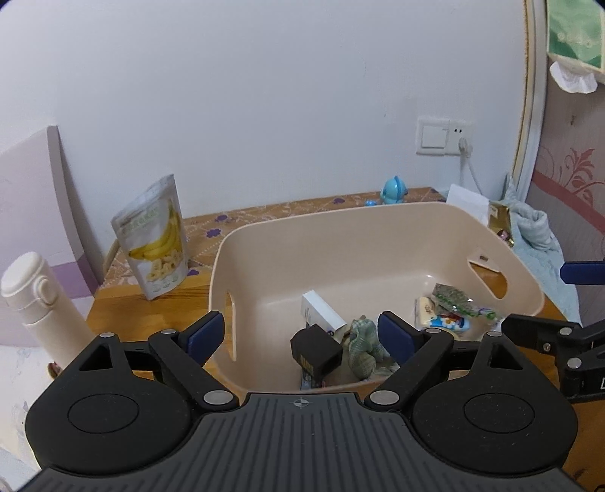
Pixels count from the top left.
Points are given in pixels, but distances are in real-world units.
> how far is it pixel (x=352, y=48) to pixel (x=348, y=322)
19.5 inches
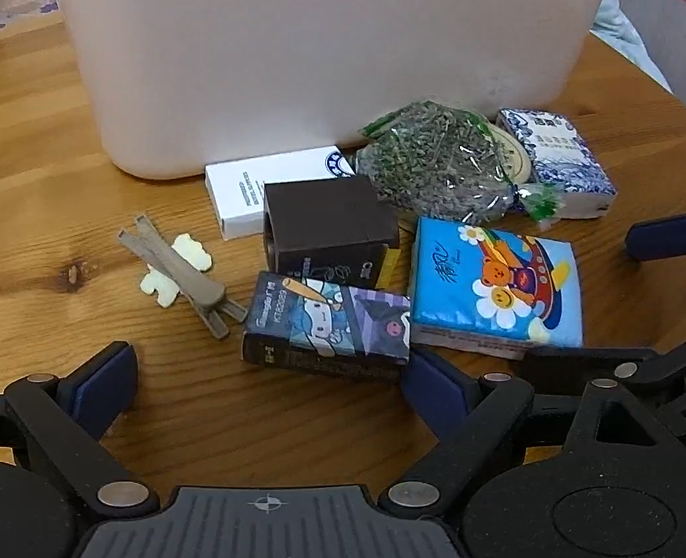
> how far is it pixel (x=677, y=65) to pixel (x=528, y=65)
26.1 inches
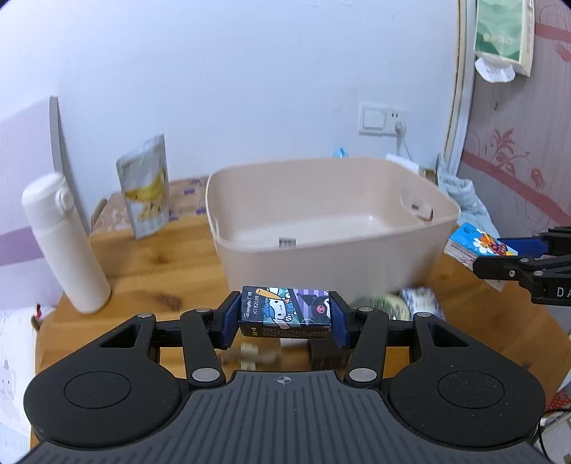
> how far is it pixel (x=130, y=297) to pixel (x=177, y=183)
14.7 inches
